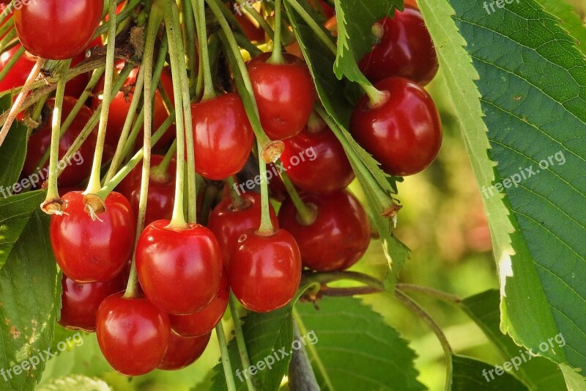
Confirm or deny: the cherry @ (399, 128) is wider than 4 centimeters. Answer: No
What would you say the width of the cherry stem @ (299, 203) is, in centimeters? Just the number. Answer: 0.2
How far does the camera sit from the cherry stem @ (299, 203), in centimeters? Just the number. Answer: 25.6
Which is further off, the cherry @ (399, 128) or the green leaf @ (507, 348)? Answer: green leaf
